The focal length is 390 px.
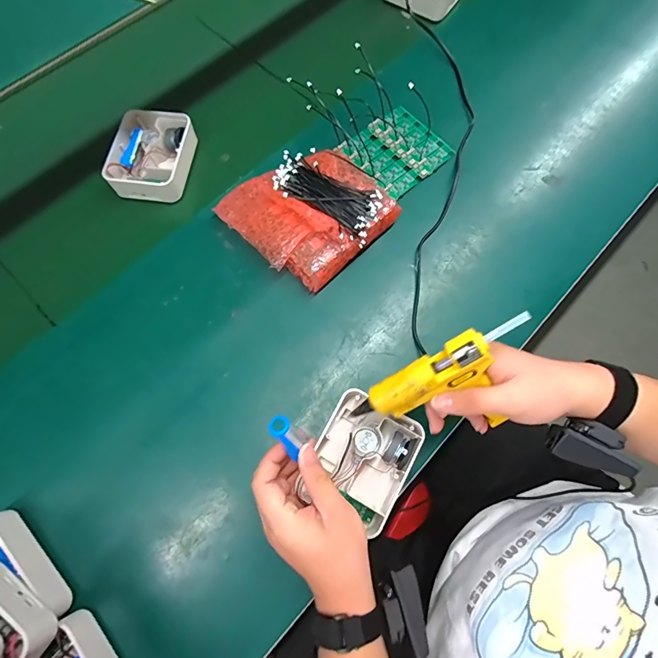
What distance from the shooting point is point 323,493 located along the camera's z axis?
356mm

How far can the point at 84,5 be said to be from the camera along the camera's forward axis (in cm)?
66.2

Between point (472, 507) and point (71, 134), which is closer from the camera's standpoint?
point (472, 507)

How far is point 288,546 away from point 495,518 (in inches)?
11.21

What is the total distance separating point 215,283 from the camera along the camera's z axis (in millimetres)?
513

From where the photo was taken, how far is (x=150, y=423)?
465 mm

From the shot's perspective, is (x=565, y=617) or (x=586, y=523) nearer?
(x=565, y=617)

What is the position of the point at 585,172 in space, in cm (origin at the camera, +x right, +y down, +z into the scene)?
(38.5, -23.4, 58.0)

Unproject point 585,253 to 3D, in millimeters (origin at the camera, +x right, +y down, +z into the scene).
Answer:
(360, -106, 543)

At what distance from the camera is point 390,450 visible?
0.42 meters

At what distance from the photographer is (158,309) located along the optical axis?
500 millimetres

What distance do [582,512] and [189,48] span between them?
3.039 ft

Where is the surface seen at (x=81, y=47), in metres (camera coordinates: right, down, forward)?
(-0.432, -0.493, 0.677)

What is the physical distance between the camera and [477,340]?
1.089ft

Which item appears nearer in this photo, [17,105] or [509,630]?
[509,630]

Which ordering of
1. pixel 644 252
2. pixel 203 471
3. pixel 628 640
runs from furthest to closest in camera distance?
1. pixel 644 252
2. pixel 203 471
3. pixel 628 640

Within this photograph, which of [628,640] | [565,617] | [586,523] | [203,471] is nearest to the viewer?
[628,640]

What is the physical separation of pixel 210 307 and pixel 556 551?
455mm

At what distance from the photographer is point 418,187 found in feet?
1.84

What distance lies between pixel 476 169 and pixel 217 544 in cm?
59.5

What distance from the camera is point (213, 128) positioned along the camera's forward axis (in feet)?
1.94

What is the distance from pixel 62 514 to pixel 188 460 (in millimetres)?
149

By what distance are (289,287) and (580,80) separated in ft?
1.94
